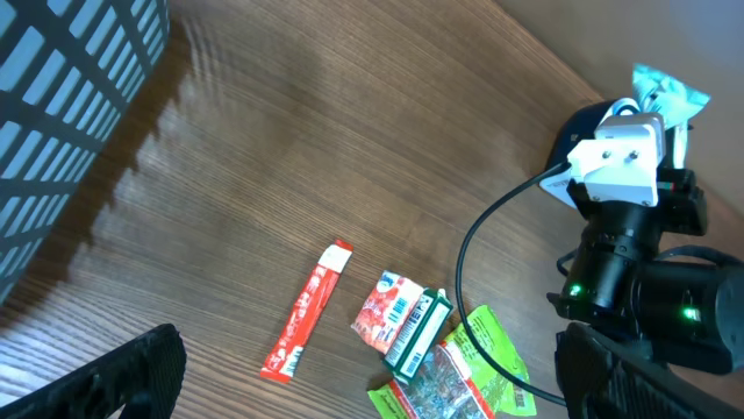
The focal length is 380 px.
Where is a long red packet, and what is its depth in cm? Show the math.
Pixel: (280, 366)
Opposite edges: (274, 378), (342, 241)
Size in the image = √((342 − 274)² + (378 − 241)²) = 153 px
Real size ≈ 15.2 cm
Distance from the camera = focal length × real size ÷ size in the image = 380 × 15.2 ÷ 153 = 37.8 cm
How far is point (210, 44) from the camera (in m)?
0.36
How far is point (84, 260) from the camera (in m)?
0.33
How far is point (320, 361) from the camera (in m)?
0.40
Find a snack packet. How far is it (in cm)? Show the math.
Pixel: (391, 302)
Opposite edges: (367, 342), (405, 278)
Size in the image = √((405 − 367)² + (342 − 278)²) = 74 px
Real size ≈ 7.2 cm
Distance from the camera = focal length × real size ÷ size in the image = 380 × 7.2 ÷ 74 = 37.0 cm
